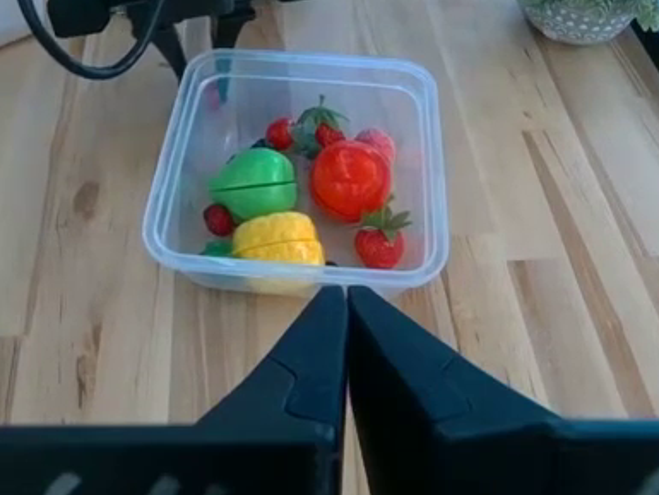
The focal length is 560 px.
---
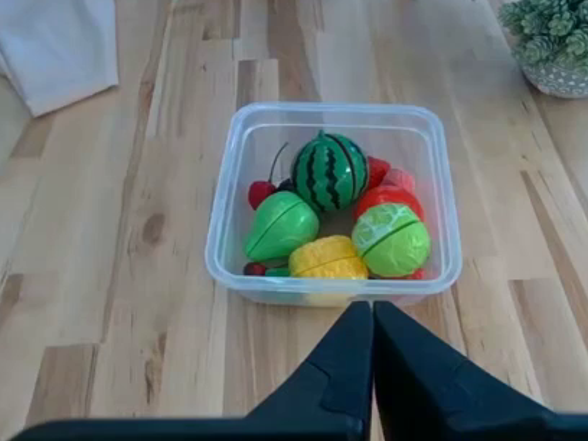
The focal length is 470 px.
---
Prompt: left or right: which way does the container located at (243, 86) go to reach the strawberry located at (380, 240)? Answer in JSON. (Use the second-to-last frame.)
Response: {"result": "right"}

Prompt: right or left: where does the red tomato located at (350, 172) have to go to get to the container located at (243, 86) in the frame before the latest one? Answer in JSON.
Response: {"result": "left"}

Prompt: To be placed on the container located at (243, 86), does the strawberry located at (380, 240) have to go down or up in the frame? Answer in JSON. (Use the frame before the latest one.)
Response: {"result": "up"}

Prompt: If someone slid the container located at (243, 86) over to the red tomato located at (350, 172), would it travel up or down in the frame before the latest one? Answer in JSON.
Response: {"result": "down"}

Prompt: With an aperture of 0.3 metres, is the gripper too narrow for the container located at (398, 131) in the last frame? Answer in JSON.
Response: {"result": false}

